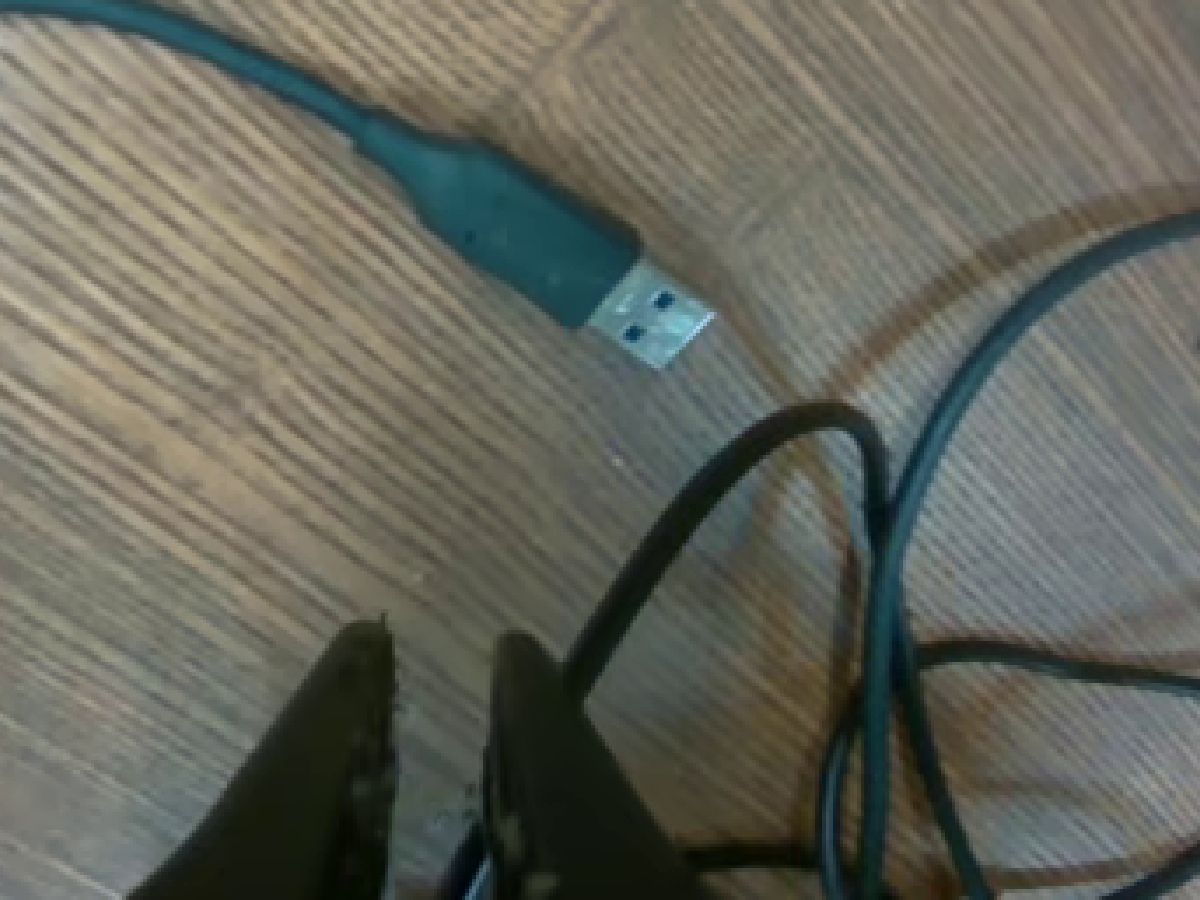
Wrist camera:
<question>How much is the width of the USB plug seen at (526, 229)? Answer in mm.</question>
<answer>13 mm</answer>
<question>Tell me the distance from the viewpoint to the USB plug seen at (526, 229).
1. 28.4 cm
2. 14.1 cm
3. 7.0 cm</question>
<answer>2</answer>
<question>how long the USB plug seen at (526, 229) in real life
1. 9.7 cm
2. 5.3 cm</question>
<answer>2</answer>
